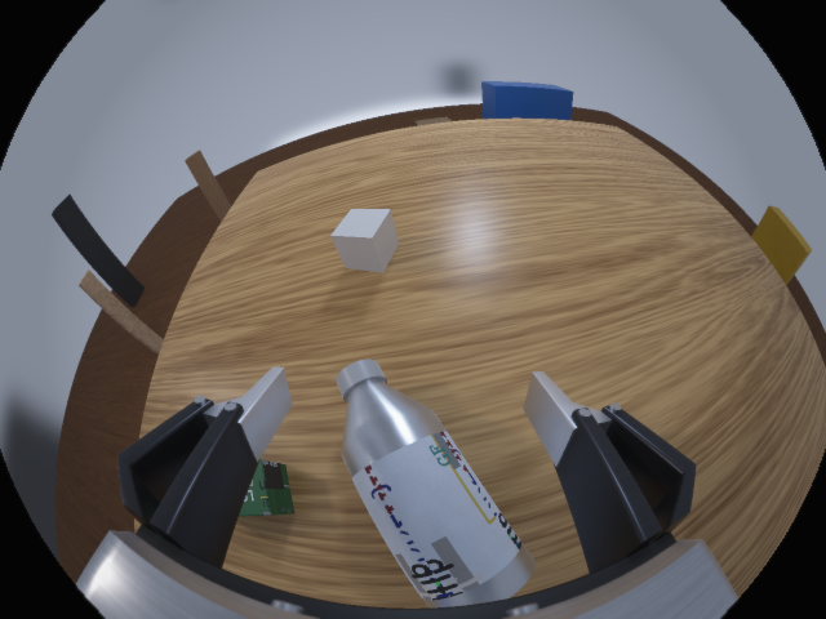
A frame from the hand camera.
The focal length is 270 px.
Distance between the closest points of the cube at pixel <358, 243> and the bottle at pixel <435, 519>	10.9 cm
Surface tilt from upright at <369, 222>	90 deg
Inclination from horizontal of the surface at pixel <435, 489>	19 deg
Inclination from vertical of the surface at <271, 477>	1 deg
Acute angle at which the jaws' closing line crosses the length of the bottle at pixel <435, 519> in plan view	61 deg
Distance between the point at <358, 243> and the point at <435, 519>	21.5 cm
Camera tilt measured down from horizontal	53 deg
